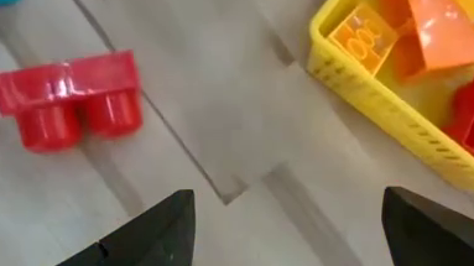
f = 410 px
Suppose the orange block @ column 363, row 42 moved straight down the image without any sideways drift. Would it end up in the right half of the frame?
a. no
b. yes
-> b
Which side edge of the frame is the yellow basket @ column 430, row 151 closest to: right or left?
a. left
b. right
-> b
